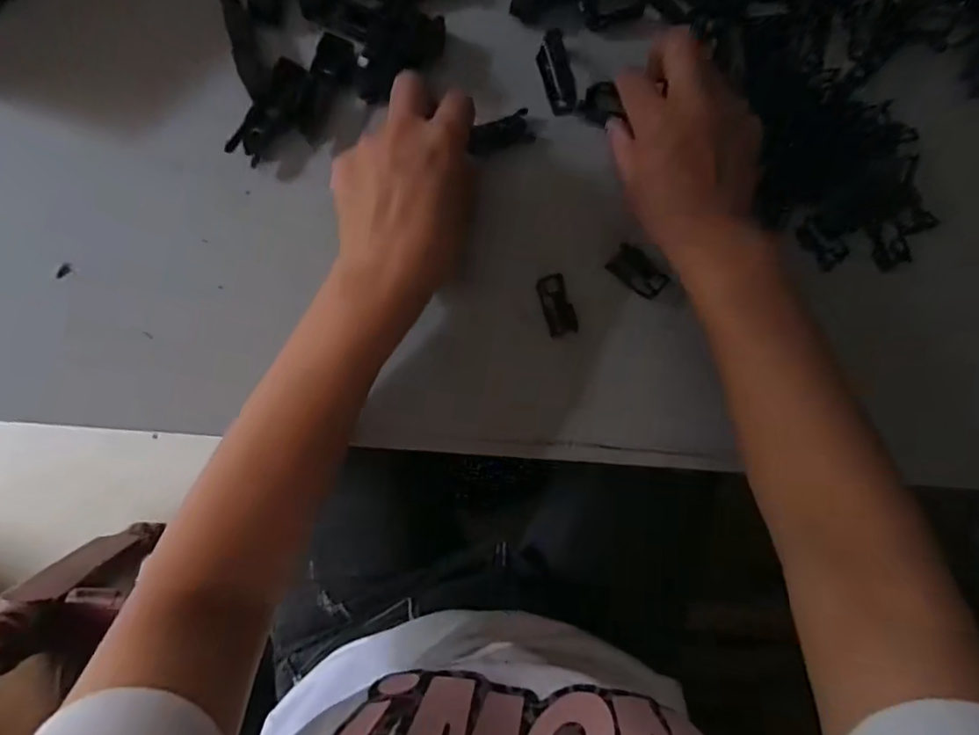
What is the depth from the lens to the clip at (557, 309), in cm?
35.7
